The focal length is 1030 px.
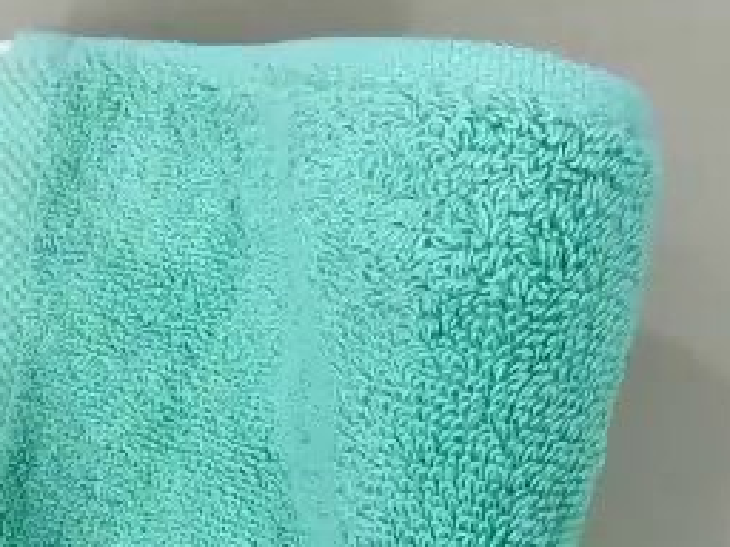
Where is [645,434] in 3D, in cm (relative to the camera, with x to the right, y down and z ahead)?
(5.8, 3.2, 20.7)

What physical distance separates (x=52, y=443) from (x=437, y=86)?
0.08 metres

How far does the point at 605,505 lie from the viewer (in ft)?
0.68

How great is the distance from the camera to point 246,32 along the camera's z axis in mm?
218

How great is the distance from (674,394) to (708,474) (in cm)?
1.9

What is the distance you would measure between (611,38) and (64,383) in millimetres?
126

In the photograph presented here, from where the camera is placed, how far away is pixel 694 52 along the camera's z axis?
0.20 m

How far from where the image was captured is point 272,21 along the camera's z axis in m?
0.22

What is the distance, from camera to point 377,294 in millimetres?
121

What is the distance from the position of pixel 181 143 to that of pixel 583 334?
69mm

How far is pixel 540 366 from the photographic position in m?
0.12

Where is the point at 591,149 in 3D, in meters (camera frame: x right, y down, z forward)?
(0.025, -0.014, 0.115)

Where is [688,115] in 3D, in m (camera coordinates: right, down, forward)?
(0.065, -0.034, 0.203)

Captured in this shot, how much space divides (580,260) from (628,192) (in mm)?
10

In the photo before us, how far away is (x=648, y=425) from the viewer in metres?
0.21

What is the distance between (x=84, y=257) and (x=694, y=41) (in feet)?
0.42

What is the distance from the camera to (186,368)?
5.95 inches

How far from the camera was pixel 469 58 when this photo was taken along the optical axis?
12.1 centimetres
